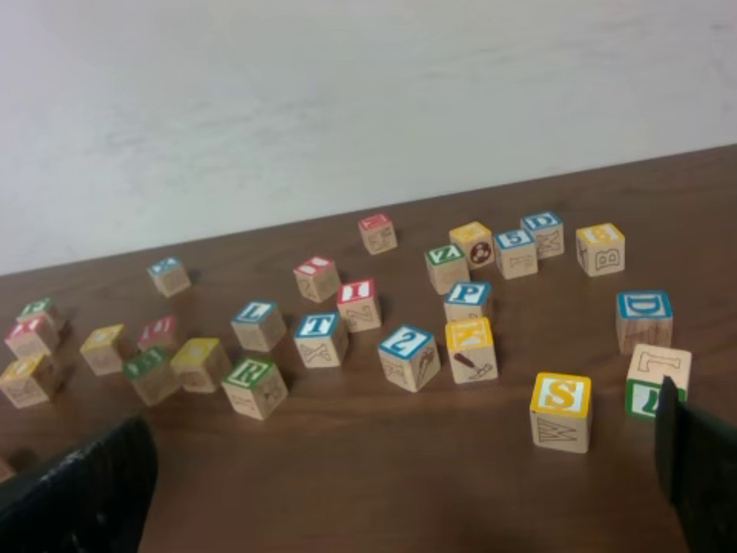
Depth estimate for point (x=97, y=297), please. I need it in inches. Number only.
Answer:
23.9
Tell me which of point (x=691, y=94) and point (x=611, y=341) sits nearer to the lens.
Answer:
point (x=611, y=341)
For this image, determine the depth of point (x=146, y=72). I need it in inches. Number only.
Answer:
22.9
